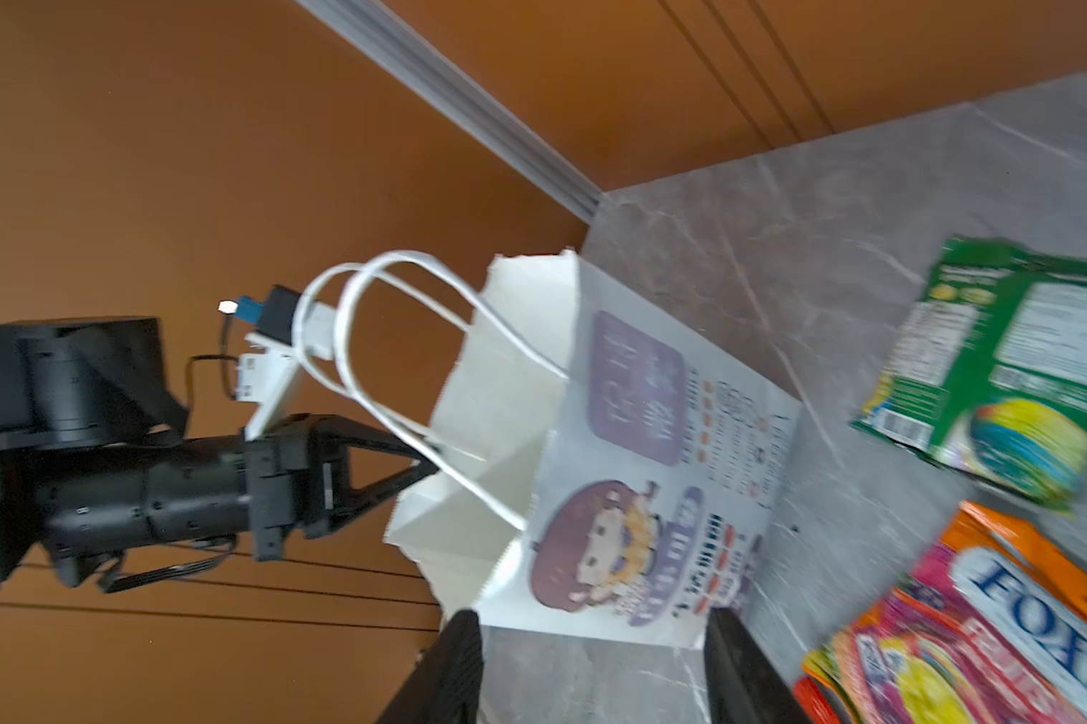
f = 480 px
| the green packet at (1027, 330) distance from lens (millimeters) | 314 |
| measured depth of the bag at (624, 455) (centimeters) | 27.5 |
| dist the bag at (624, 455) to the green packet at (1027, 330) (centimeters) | 27.6 |
